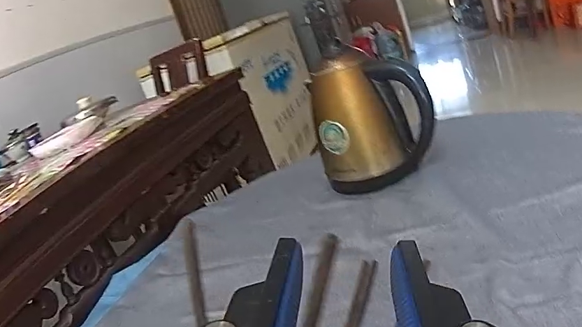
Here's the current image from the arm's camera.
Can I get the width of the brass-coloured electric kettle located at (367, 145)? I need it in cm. 18.1cm
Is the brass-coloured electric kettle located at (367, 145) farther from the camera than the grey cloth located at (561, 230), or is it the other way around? The brass-coloured electric kettle
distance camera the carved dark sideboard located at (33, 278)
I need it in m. 0.464m
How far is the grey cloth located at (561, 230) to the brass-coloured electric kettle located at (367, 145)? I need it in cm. 31.4cm
